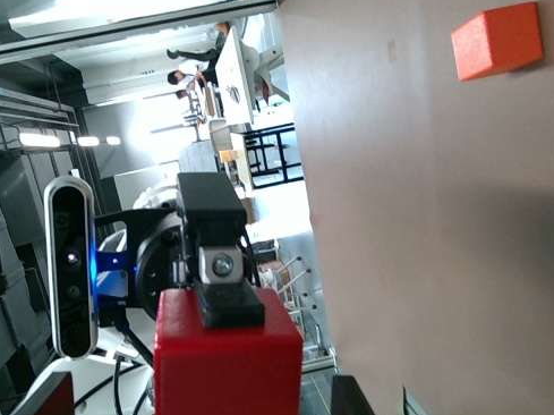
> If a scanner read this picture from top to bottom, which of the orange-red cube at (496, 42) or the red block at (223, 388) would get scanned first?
the orange-red cube
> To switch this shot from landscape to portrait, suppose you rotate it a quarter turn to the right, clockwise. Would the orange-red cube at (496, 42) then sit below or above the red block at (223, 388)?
below
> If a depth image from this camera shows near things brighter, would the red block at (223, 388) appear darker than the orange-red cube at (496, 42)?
no
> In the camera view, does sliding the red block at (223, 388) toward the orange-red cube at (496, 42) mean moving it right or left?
right
